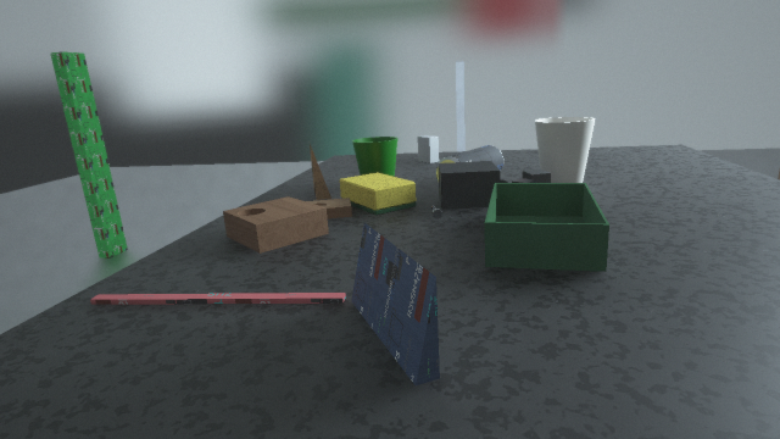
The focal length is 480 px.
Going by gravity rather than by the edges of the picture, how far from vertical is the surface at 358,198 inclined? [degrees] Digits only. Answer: 1
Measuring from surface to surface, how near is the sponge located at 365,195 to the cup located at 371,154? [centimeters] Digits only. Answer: 3.4
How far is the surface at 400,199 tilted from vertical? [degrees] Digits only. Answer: 1
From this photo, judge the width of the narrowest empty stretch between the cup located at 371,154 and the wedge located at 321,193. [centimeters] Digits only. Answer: 5.7
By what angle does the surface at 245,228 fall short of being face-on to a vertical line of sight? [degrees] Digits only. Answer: 89
